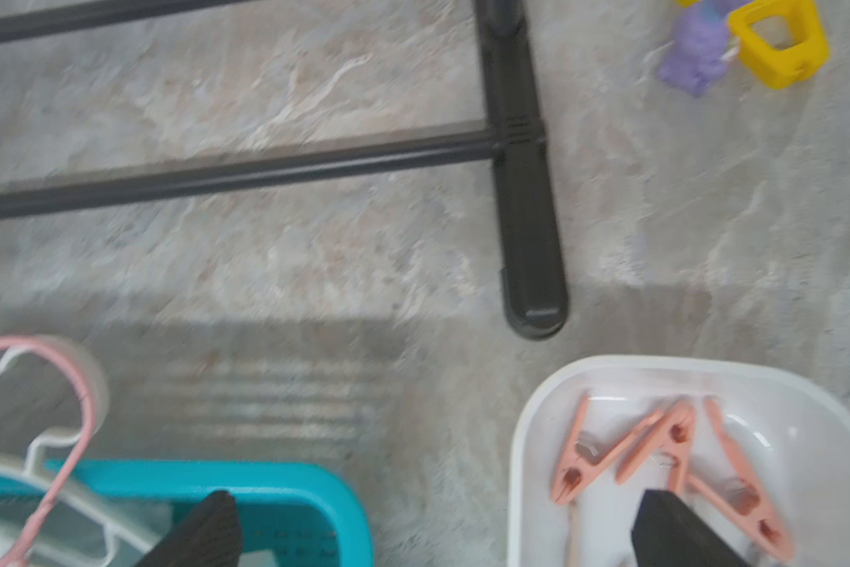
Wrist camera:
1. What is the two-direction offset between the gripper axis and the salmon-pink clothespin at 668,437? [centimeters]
It's 13.0 cm right and 12.3 cm down.
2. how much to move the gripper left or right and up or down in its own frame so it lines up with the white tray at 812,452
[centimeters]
Move the gripper 19.1 cm right and 10.7 cm down.
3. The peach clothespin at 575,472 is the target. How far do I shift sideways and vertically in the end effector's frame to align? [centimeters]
It's 8.0 cm right and 14.6 cm down.
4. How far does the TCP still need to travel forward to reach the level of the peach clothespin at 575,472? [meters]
Looks like 0.127 m.
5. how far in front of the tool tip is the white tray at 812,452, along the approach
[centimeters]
Approx. 10.8 cm.
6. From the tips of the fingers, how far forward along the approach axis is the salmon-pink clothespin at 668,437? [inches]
5.1 in along the approach axis.
